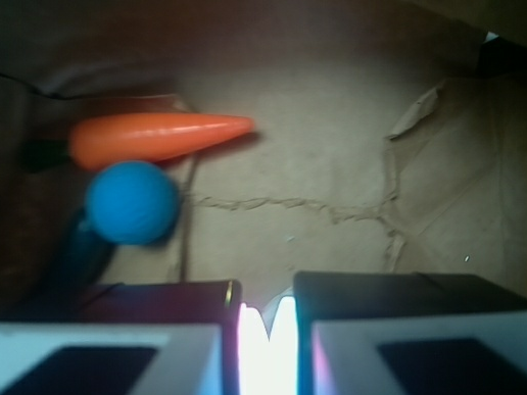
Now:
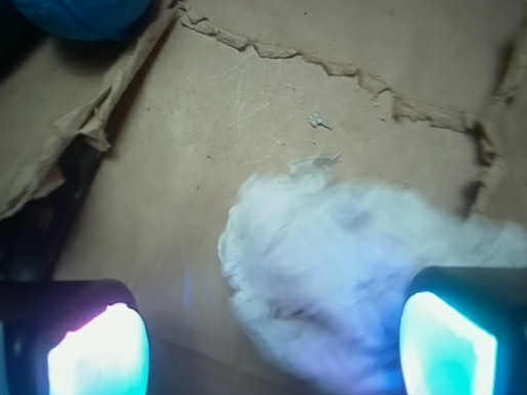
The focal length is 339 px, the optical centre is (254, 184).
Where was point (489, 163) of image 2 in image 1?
[394, 236]
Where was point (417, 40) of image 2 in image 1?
[332, 168]
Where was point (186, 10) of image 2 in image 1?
[194, 195]
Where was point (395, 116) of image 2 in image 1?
[333, 220]
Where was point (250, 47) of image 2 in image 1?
[238, 206]
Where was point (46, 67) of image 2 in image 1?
[129, 254]
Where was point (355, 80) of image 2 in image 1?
[303, 206]
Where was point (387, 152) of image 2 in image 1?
[334, 244]
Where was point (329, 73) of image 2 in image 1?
[287, 207]
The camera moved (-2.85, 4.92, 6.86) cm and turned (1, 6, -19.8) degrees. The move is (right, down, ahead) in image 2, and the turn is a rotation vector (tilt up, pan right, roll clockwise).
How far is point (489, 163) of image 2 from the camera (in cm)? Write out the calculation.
Match in image 1: (394, 236)
Lens distortion: too large to triangulate
Depth ≈ 9.0 cm
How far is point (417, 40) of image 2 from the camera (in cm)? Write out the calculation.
Match in image 1: (332, 168)
Lens distortion: too large to triangulate
Depth ≈ 10.0 cm
